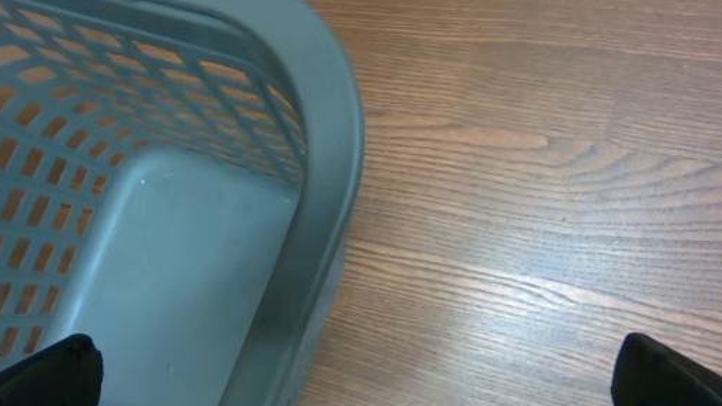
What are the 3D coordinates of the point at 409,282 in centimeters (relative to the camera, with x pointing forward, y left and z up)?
(40.4, -4.1, -6.9)

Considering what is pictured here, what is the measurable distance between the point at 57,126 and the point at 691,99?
0.522 metres

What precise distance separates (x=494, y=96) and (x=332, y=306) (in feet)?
0.785

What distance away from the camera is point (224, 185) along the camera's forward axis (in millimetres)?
431

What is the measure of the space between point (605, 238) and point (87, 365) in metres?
0.392

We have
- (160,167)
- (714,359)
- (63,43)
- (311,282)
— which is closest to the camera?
(311,282)

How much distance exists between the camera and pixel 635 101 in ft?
1.328

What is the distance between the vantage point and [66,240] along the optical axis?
39.9cm

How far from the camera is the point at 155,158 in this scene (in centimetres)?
43.8

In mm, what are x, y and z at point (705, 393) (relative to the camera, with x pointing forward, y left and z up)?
(72, -53, -29)

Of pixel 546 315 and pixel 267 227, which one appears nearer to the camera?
pixel 546 315

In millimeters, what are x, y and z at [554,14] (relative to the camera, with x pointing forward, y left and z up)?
(429, -178, 174)

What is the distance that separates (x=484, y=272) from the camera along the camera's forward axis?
0.396 m

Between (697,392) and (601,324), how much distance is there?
340mm

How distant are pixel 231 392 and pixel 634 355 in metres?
0.101

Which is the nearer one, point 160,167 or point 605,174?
point 605,174

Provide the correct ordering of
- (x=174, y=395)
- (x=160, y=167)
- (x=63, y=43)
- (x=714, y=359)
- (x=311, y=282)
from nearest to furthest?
(x=311, y=282), (x=63, y=43), (x=714, y=359), (x=174, y=395), (x=160, y=167)

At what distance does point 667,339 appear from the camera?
1.206ft

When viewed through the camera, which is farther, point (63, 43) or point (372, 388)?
point (372, 388)

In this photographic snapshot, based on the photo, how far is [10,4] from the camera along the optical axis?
8.64 inches

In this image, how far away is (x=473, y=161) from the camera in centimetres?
41.5

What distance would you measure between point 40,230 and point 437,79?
368 millimetres

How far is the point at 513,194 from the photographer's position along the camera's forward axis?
1.329 ft
